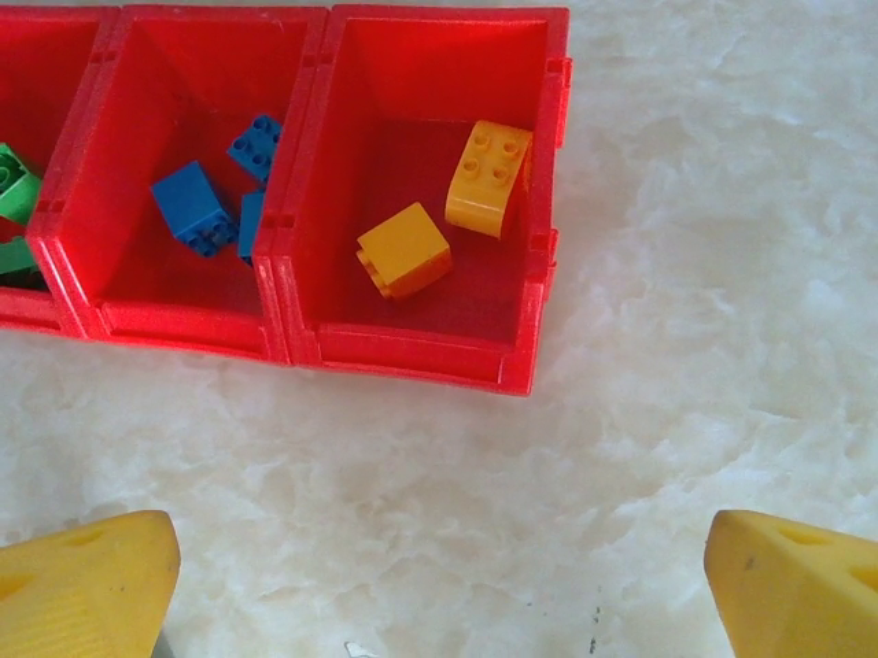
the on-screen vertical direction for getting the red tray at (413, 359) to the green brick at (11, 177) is up
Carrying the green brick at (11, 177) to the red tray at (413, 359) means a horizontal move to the right in the frame.
